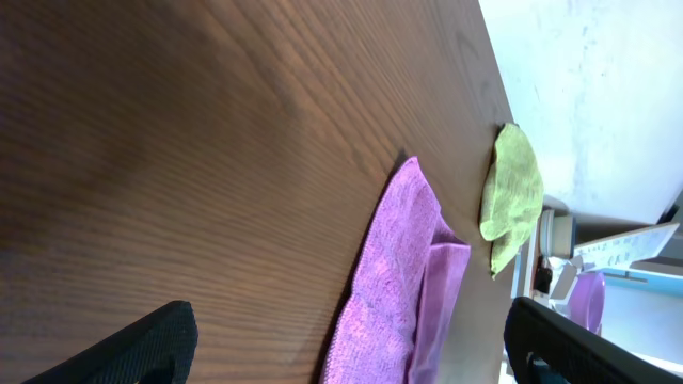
**Find out if the spot at (617, 356) is farther than 13 cm from the camera
Write 1 for yes and 0 for no.**
0

**Find out if the spot at (253, 98) is farther than 9.1 cm from the camera
Write 1 for yes and 0 for no.**
1

**Find out if the spot at (301, 234) is farther than 9.5 cm from the camera
Write 1 for yes and 0 for no.**
1

**Find out if the spot at (472, 50) is farther than 100 cm from the camera
Write 1 for yes and 0 for no.**
0

**Find out if the spot at (458, 129) is farther than 22 cm from the camera
Write 1 for yes and 0 for no.**
1

**Find out if the spot at (228, 79) is farther than 40 cm from the camera
Write 1 for yes and 0 for no.**
0

